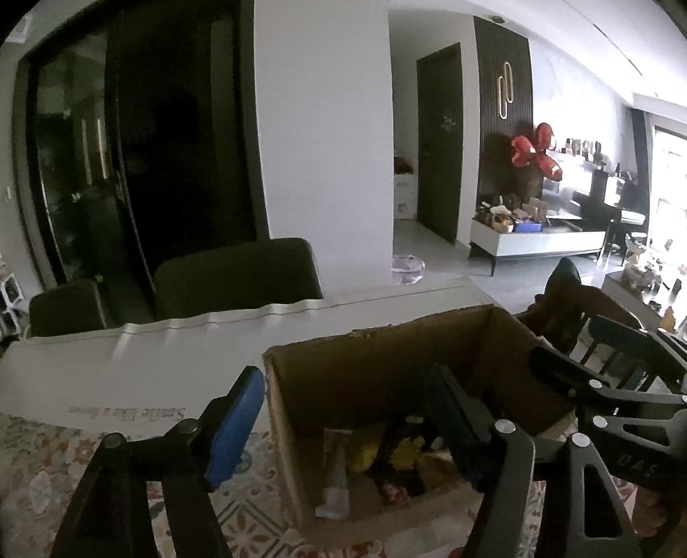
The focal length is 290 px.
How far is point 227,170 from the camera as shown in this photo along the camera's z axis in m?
1.207

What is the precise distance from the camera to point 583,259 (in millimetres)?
2426

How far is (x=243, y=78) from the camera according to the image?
2.968ft

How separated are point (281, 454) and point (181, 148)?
143.1cm

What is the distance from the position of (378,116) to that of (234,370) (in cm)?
116.9

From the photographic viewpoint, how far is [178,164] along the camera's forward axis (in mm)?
1139

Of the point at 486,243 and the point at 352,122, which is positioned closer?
the point at 352,122

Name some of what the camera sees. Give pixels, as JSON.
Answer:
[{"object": "patterned cloth", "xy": [35, 467]}]

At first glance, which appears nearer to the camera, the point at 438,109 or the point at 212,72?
the point at 212,72

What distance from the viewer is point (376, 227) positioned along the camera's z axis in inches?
53.68

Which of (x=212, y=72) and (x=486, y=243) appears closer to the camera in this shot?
(x=212, y=72)

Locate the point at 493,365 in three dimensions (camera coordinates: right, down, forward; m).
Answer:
(0.164, 0.093, 0.271)

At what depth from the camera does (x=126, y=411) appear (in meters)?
0.306

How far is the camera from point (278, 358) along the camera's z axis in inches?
8.66

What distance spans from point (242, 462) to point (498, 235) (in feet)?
7.276

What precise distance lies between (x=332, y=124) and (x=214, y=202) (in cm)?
67.6

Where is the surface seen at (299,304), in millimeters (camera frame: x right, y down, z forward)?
(-87, 51, 556)

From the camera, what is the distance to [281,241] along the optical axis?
1.953 ft
